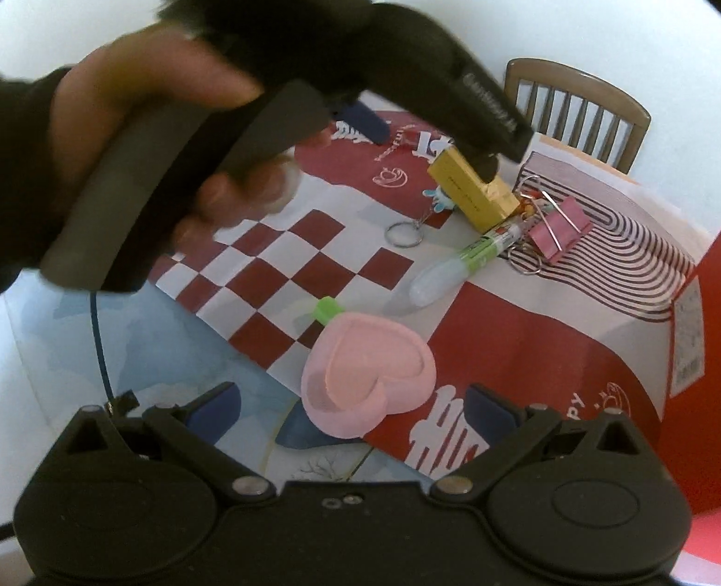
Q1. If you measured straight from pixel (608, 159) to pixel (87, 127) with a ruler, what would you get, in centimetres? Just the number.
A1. 117.7

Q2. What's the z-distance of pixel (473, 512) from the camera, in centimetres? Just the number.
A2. 4.8

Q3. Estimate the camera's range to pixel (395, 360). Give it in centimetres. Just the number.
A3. 16.9

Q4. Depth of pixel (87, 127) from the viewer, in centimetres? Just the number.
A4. 7.7

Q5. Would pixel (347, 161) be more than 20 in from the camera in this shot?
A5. No

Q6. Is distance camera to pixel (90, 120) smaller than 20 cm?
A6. Yes

